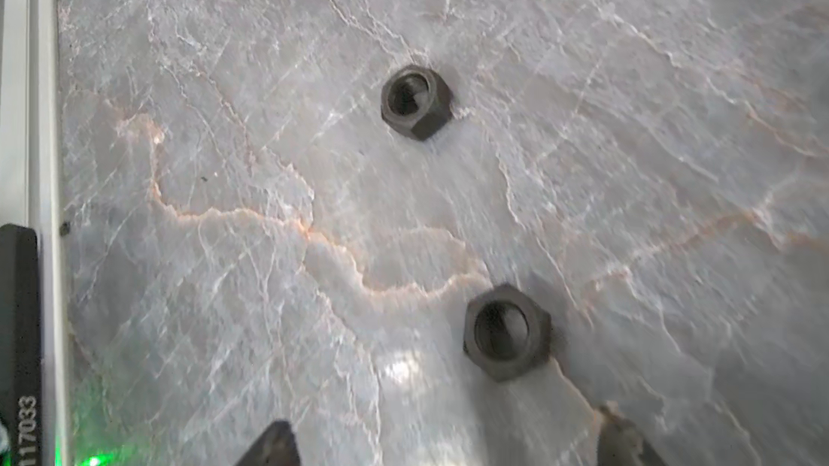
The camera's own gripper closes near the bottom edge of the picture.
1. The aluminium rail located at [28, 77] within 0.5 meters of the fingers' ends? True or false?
true
